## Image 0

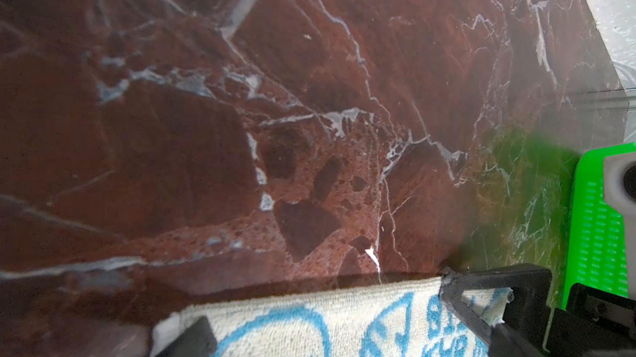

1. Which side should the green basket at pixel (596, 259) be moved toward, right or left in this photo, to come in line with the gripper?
Left
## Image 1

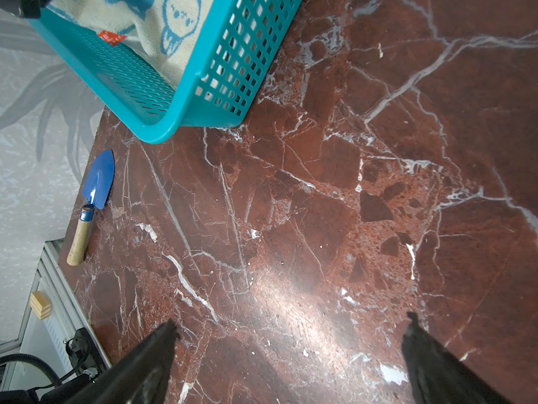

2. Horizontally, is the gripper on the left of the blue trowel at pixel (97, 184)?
No
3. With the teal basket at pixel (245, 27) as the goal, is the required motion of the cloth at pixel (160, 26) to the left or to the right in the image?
Right
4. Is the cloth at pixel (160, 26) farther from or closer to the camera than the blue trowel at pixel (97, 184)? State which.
Closer
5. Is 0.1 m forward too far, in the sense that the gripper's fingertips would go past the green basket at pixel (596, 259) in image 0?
No
